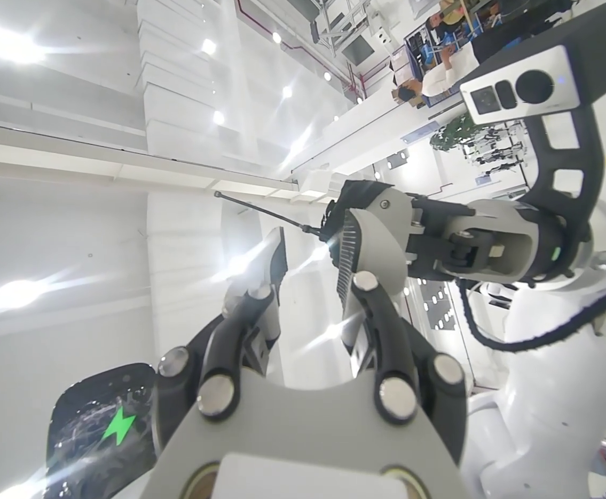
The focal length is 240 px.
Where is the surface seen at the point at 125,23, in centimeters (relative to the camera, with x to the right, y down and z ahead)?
(-276.3, -352.8, 344.9)

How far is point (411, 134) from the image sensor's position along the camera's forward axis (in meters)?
3.323

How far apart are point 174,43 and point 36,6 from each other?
1501 millimetres

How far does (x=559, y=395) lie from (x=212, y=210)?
11.126ft

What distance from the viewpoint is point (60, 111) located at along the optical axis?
8.150 ft

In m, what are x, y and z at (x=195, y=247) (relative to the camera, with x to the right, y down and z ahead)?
(-1.340, -0.051, 3.007)

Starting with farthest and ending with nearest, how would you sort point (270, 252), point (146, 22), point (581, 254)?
point (146, 22) → point (581, 254) → point (270, 252)

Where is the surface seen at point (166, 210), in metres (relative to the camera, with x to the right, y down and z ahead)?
(-1.620, -0.484, 2.830)

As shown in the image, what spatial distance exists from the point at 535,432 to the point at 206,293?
3.068 meters

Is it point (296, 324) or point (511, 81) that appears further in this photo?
point (296, 324)

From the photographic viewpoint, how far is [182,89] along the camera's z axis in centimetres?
303.3

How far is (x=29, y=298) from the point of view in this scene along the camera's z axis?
2121 millimetres

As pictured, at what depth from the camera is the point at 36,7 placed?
265.2 cm

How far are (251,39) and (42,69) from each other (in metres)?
3.767

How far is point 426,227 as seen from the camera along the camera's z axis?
0.157 meters

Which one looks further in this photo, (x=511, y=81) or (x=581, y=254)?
(x=581, y=254)

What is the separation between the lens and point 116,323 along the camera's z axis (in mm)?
2558

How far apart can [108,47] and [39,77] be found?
1.278m

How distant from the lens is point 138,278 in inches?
107.93

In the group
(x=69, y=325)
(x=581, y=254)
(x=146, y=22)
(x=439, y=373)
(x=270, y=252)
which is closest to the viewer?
(x=439, y=373)

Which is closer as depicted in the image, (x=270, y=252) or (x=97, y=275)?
(x=270, y=252)

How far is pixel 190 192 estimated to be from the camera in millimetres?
3028

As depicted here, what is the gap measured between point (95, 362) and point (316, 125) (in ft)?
18.479
